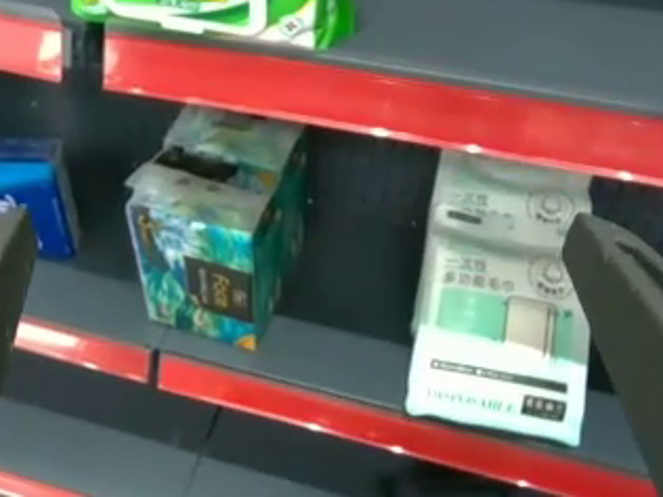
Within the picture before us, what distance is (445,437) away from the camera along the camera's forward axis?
732 millimetres

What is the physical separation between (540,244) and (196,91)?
0.464 metres

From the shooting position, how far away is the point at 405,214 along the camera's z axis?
940 mm

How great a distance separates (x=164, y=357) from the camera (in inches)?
29.81

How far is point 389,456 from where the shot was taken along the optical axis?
1106 mm

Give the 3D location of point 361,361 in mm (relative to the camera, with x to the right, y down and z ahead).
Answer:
(30, 129, 782)

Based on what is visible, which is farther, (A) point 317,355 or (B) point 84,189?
(B) point 84,189

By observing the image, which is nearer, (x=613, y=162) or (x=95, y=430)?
(x=613, y=162)

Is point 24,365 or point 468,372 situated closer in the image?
point 468,372

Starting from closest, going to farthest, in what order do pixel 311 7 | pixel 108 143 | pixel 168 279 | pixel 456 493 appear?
pixel 311 7
pixel 168 279
pixel 108 143
pixel 456 493

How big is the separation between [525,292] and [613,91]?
1.107 feet

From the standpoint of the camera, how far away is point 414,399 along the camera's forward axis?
723 mm

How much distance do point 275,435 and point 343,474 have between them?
0.122m

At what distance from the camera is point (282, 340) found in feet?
2.591

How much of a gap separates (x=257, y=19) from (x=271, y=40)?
0.020 m

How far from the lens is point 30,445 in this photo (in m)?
1.035

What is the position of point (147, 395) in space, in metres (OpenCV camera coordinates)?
(-0.308, 0.246, 1.112)

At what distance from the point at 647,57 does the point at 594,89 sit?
0.069m

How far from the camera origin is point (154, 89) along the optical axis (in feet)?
1.585

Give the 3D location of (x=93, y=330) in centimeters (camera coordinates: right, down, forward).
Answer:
(-27.8, 9.6, 77.1)

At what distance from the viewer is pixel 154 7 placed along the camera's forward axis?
45.3 cm

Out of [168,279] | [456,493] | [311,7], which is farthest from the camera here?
[456,493]

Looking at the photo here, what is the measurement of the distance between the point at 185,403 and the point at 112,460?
0.146 m
